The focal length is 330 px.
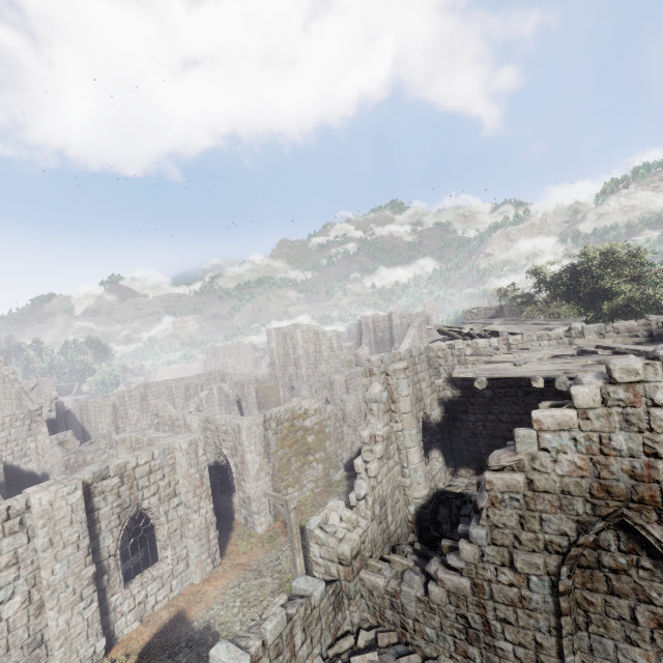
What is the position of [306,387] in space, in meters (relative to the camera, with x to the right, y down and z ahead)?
(-2.22, 4.94, 29.03)

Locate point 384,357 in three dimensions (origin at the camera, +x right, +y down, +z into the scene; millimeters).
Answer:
(2093, 1037, 13008)

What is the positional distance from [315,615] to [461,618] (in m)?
3.45

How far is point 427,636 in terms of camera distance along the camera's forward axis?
8.25 metres

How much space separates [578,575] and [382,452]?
5957 mm

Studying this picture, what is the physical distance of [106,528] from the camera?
492 inches

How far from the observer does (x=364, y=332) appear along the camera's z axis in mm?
46625

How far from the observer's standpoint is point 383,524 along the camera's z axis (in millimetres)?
11336

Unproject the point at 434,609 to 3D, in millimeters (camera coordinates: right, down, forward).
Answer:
(2502, 6752, 8047)

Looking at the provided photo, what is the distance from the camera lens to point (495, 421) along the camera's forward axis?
1619 cm

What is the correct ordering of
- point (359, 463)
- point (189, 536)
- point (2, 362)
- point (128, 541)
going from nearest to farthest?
point (359, 463), point (189, 536), point (128, 541), point (2, 362)

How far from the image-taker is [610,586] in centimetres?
628

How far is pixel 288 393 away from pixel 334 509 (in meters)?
35.5

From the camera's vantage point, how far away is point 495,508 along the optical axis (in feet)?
23.3

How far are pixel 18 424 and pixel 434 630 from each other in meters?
31.8

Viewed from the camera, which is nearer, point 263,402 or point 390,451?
point 390,451

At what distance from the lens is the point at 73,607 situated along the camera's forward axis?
11.2m

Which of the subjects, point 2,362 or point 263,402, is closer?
point 2,362

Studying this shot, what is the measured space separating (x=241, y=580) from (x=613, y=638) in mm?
13439

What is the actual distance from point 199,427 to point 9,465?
54.5ft

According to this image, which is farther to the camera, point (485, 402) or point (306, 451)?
point (306, 451)

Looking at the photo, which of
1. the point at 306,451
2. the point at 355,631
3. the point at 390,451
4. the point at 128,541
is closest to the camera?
the point at 355,631

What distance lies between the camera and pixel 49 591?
422 inches
